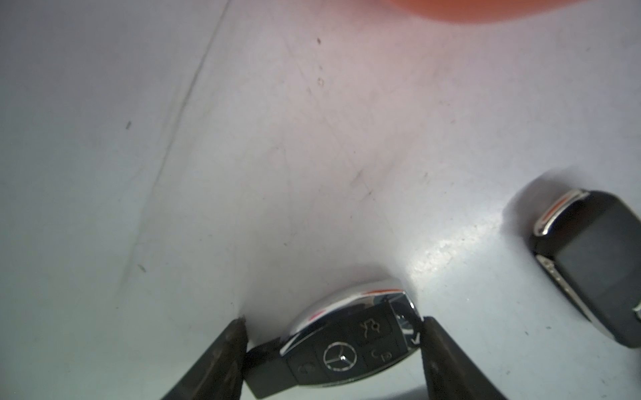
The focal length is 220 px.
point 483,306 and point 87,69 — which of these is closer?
point 87,69

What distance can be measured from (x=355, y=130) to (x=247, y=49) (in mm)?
45

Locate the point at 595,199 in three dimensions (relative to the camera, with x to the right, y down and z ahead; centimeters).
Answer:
(9.7, 0.0, 8.2)

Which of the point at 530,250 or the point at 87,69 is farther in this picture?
the point at 530,250

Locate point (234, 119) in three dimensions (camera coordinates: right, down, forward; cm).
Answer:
(-3.4, -2.7, 8.0)

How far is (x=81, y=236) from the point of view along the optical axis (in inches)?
3.39

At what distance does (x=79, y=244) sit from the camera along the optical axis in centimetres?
8.7

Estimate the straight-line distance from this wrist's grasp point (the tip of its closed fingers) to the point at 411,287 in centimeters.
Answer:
3.8

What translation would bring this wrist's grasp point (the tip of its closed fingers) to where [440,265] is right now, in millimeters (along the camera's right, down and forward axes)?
(47, -24, 0)

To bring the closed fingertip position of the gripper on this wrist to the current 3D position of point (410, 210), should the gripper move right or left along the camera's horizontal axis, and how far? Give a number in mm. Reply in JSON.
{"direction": "right", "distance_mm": 32}

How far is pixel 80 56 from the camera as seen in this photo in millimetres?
74

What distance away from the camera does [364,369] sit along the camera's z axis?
8.5cm

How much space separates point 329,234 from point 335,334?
3.4 cm

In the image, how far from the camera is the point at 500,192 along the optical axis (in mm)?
90

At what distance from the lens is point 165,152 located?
81mm

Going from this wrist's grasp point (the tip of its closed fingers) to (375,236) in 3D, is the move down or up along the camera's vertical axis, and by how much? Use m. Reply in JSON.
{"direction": "up", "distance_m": 0.036}

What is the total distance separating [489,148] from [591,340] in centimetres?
10.6

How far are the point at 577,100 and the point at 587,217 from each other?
4.1 centimetres

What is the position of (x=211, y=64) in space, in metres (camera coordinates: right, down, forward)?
(-0.040, -0.043, 0.076)

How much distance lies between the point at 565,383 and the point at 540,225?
0.088m

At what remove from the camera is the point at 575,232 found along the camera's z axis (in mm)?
81

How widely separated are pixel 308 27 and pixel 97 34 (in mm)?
69

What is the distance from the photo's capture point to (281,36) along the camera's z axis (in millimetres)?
75

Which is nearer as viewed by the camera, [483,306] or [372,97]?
[372,97]

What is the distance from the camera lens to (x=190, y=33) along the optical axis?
74 millimetres
